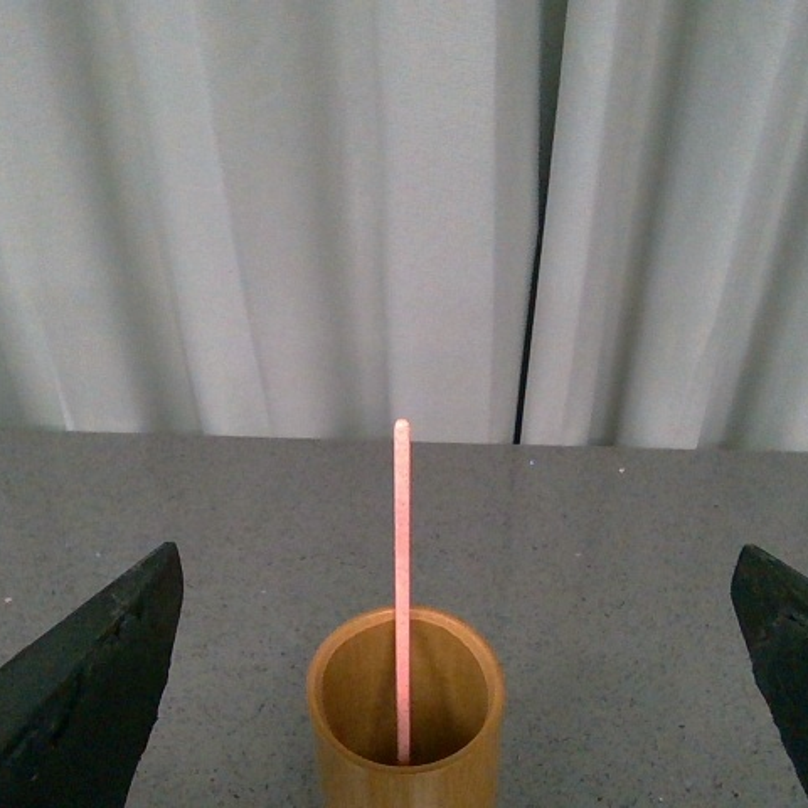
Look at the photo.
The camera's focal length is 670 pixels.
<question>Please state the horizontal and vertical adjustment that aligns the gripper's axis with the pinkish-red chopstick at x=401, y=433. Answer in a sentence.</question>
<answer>Move 3 millimetres left and 84 millimetres down.</answer>
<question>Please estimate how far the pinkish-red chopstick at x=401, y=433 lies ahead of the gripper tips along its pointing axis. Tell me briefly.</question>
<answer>172 millimetres in the pointing direction.</answer>
